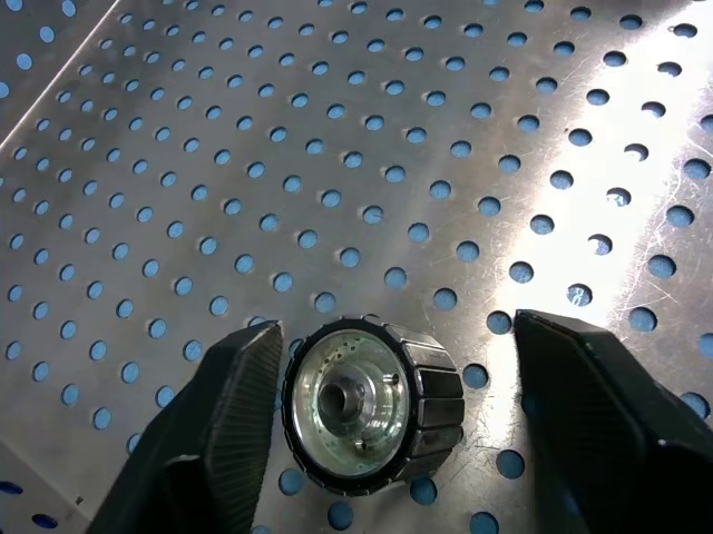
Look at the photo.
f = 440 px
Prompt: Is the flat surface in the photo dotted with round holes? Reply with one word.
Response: Yes

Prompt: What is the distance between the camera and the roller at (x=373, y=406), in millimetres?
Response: approx. 85 mm

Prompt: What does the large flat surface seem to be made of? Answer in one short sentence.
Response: It seems to be made of scratched, shiny metal.

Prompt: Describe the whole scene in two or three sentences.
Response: A shiny grey sheet full of round holes fills most of the view, with a bright streak of reflected light on the right. Near the bottom, a round object with a black ribbed rim and a silvery, hollow centre sits between two dark gripper fingers.

